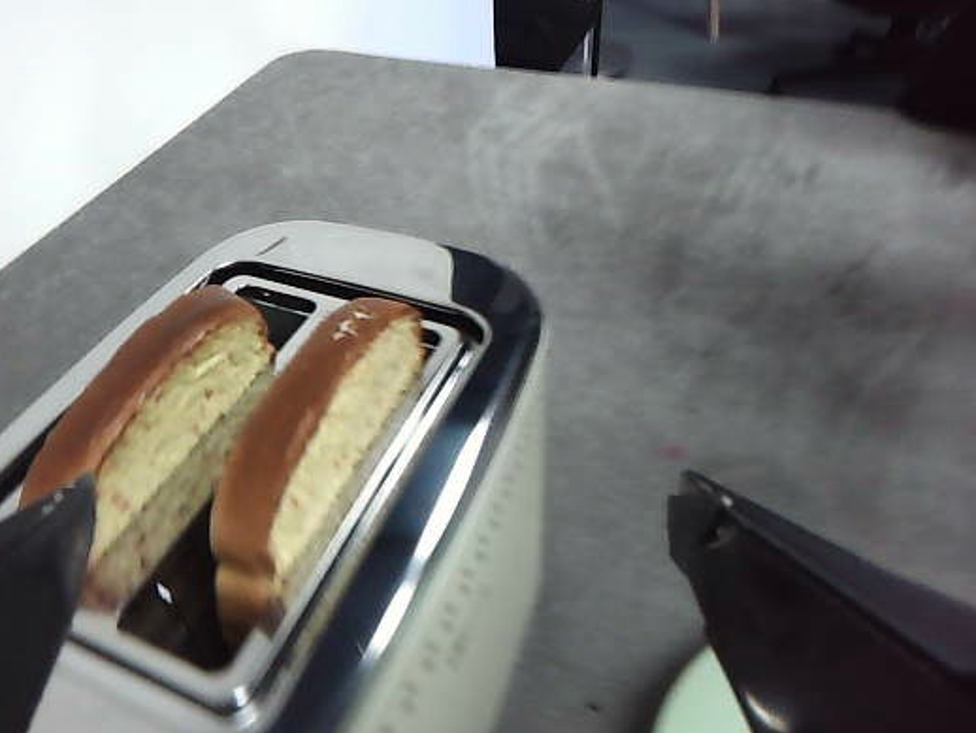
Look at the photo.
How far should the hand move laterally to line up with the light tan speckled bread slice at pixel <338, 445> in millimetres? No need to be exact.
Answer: left: 14
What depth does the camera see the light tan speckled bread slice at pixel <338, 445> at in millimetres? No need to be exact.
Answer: 248
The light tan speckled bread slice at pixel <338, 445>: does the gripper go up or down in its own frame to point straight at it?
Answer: down
